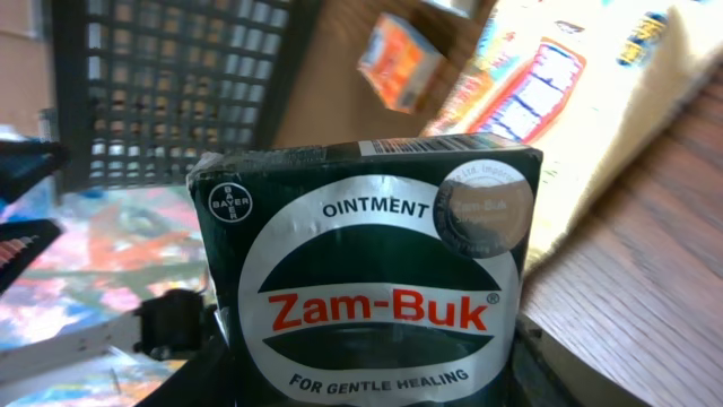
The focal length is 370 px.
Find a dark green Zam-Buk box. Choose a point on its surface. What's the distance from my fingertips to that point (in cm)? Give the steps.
Where the fingertips would meet: pixel (357, 336), depth ≈ 9.5 cm
Dark green Zam-Buk box: pixel (365, 233), depth ≈ 6.5 cm
Ahead = object depth − fingertip depth = 6.5 − 9.5 = -3.0 cm
Right of the fingertips ≈ 0.1 cm
Down from the fingertips ≈ -2.9 cm
Total distance = √(ahead² + right² + down²) = √((-3.0)² + 0.1² + (-2.9)²) = 4.2 cm
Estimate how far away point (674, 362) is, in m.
0.161
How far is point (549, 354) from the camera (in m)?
0.064
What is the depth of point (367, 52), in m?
0.322
